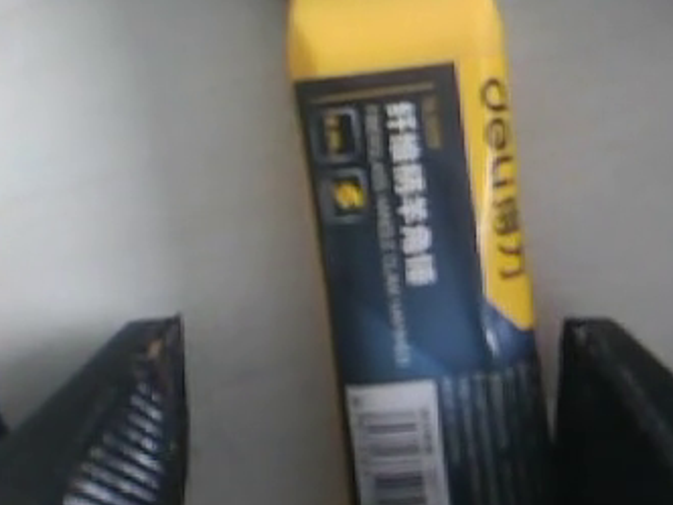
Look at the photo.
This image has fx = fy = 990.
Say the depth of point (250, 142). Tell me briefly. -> Along the camera's viewing axis, point (250, 142) is 131 mm out.
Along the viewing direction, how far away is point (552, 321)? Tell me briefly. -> The photo places point (552, 321) at a depth of 137 mm.
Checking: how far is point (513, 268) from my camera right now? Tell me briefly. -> The scene depth at point (513, 268) is 107 mm.
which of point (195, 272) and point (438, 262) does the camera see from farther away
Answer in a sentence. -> Measured from the camera, the farther of point (195, 272) and point (438, 262) is point (195, 272).
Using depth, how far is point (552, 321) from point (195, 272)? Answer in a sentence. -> A straight line from point (552, 321) to point (195, 272) would be 48 mm long.
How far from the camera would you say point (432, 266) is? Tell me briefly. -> In camera coordinates, point (432, 266) has a depth of 104 mm.
